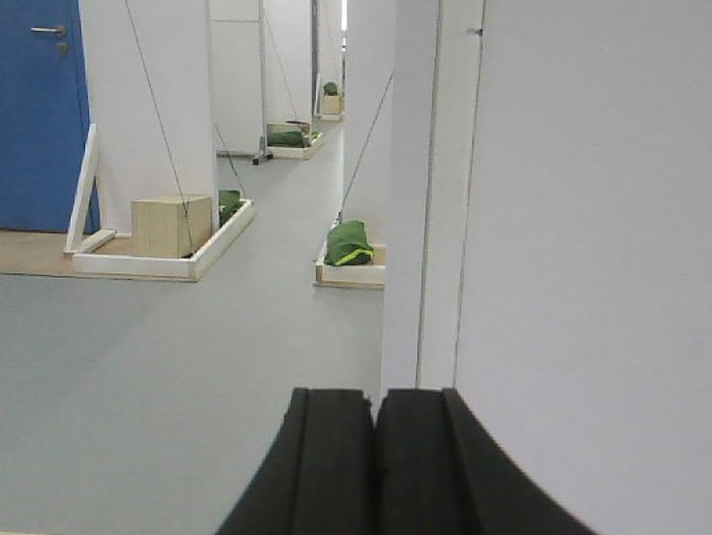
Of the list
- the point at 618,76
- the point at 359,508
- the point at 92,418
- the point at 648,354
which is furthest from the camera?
the point at 92,418

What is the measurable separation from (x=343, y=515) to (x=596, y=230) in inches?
18.45

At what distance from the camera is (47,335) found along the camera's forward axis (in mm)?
2383

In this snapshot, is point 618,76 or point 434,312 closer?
point 618,76

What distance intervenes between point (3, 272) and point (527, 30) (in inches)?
118.59

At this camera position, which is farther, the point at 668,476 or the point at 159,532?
the point at 159,532

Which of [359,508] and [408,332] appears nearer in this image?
[359,508]

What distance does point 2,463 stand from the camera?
166.4 centimetres

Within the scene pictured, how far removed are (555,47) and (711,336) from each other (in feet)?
0.842

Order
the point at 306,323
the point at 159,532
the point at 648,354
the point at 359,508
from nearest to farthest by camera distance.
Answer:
the point at 359,508, the point at 648,354, the point at 159,532, the point at 306,323

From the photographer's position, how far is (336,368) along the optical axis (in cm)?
214.1

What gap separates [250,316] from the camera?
2546mm

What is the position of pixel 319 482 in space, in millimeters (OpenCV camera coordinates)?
(-5, 28, 87)

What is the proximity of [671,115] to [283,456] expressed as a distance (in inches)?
18.00

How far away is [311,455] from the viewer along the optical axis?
0.303 ft

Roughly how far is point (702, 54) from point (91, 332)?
7.645 ft

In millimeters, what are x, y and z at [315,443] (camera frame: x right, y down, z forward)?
(-6, 25, 95)

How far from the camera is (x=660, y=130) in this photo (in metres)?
0.469

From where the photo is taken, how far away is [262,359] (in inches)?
87.00

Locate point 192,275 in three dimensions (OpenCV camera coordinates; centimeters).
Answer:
(-71.6, 3.5, 290.8)

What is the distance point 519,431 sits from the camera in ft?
1.870

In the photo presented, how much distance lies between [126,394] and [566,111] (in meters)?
1.794

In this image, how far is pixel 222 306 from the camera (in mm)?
2646
